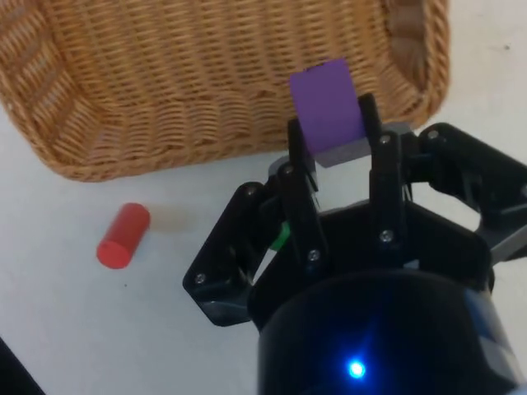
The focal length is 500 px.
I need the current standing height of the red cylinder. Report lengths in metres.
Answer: Approximately 0.055m.
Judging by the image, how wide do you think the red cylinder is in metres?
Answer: Approximately 0.028m.
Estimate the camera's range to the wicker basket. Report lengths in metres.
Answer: Approximately 0.394m.
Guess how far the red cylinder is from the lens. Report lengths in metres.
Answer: Approximately 0.422m.
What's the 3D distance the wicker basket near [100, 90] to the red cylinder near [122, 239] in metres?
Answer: Approximately 0.122m.
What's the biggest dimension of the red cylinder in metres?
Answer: Approximately 0.064m.
